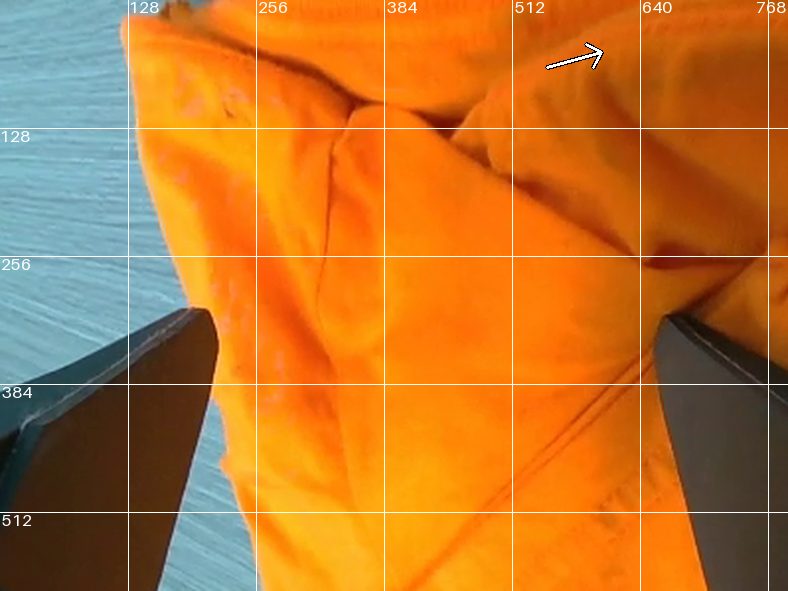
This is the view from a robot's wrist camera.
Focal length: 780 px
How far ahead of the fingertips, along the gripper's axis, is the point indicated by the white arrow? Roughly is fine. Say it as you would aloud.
two centimetres
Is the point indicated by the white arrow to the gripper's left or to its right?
right
